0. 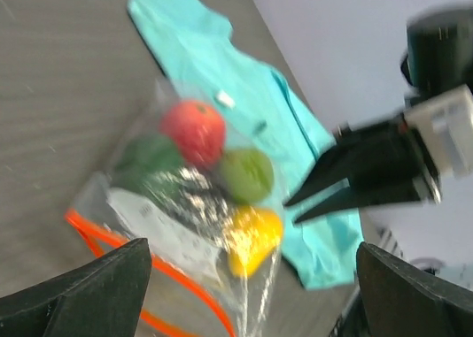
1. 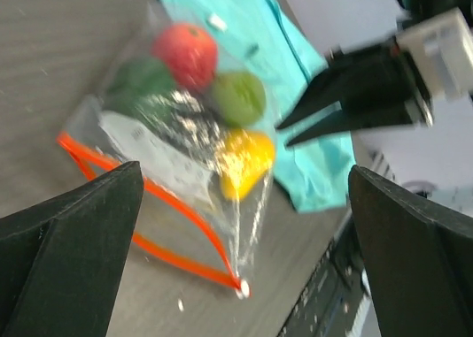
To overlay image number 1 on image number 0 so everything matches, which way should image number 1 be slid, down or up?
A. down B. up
A.
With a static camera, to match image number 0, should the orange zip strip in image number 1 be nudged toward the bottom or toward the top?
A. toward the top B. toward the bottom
B.
